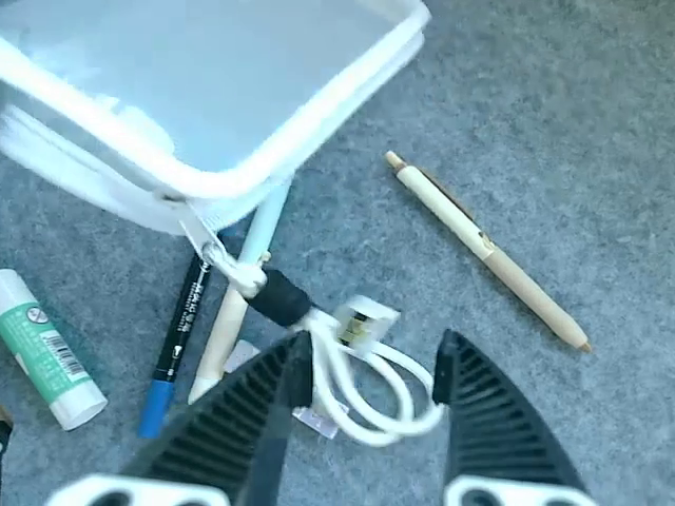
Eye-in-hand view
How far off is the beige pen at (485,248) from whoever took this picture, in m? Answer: approx. 0.243 meters
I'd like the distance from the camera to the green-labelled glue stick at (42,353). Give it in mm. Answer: approx. 211 millimeters
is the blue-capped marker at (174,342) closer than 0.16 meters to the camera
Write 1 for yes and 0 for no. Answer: 0
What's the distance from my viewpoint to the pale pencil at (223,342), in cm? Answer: approx. 22.5 centimeters
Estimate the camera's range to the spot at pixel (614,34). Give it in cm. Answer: approx. 30.3 centimeters
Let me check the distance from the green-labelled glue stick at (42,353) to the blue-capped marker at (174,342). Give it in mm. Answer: approx. 55 millimeters
